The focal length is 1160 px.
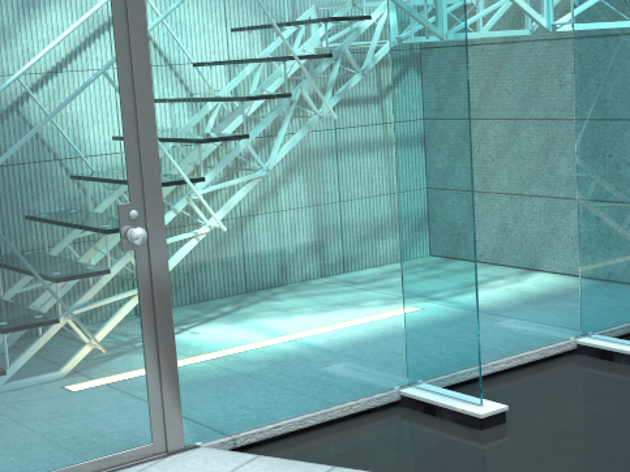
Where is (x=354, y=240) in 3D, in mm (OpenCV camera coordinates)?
(136, 16, 4002)

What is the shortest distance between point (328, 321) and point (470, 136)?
794 mm

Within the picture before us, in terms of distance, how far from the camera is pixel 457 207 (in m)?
3.86

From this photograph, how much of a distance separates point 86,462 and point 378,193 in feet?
4.48

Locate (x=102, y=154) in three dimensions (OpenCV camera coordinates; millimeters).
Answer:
(-627, -240, 3415)

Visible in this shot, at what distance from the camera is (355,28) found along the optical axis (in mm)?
3925

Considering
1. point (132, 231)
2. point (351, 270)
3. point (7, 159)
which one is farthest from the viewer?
point (351, 270)

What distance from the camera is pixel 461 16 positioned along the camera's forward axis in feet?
12.2

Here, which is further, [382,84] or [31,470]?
[382,84]

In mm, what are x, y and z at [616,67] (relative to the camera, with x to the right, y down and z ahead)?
(1147, -642, 4418)

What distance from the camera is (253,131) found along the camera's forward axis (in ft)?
12.2

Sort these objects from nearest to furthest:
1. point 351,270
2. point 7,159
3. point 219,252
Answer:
point 7,159 < point 219,252 < point 351,270

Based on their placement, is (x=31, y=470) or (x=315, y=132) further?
(x=315, y=132)

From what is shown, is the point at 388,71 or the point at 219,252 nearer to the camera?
the point at 219,252

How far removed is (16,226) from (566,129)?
230 centimetres

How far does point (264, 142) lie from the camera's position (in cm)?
375

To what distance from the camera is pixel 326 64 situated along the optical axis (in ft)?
12.7

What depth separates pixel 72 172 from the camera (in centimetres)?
336

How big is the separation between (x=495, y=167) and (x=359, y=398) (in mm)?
1028

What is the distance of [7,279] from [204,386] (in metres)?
0.75

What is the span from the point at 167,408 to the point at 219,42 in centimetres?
116

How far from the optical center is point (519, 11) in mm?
4380

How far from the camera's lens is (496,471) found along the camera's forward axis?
346 cm
